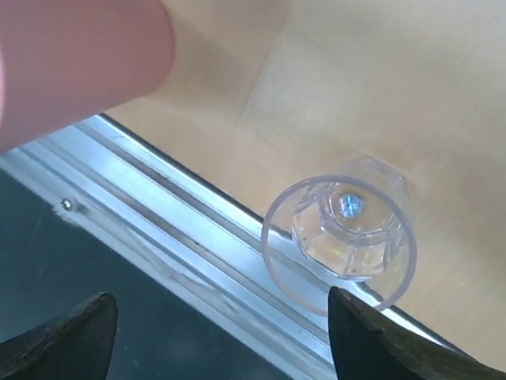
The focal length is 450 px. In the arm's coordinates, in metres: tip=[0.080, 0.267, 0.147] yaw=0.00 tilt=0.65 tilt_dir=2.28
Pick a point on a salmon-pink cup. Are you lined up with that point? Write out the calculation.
Salmon-pink cup: at (19, 59)
Where the gripper would land if lowered straight down: (323, 203)
Gap right in the picture ≈ -0.069 m
Gap up in the picture ≈ 0.076 m
Picture right, in the arm's axes = (cos(yaw), sin(yaw)) = (cos(0.00), sin(0.00)) = (1.000, 0.000)
Picture up, in the arm's axes = (-sin(yaw), cos(yaw)) = (0.000, 1.000)
Move = gap right * picture right + gap up * picture up = -0.069 * (1.000, 0.000) + 0.076 * (0.000, 1.000) = (-0.069, 0.076) m
New position = tip + move = (0.080, 0.267) + (-0.069, 0.076) = (0.011, 0.343) m
Distance to move = sqrt((-0.069)^2 + 0.076^2) = 0.103 m
Lined up (within 0.02 m)? 0.103 >= 0.02, so no
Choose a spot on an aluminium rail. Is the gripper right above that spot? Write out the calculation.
Aluminium rail: at (167, 230)
Where the gripper would land if lowered straight down: (323, 203)
Gap right in the picture ≈ -0.105 m
Gap up in the picture ≈ -0.031 m
Picture right, in the arm's axes = (cos(yaw), sin(yaw)) = (cos(0.00), sin(0.00)) = (1.000, 0.000)
Picture up, in the arm's axes = (-sin(yaw), cos(yaw)) = (0.000, 1.000)
Move = gap right * picture right + gap up * picture up = -0.105 * (1.000, 0.000) + (-0.031) * (0.000, 1.000) = (-0.105, -0.031) m
New position = tip + move = (0.080, 0.267) + (-0.105, -0.031) = (-0.025, 0.236) m
Distance to move = sqrt((-0.105)^2 + (-0.031)^2) = 0.109 m
Lined up (within 0.02 m)? 0.109 >= 0.02, so no
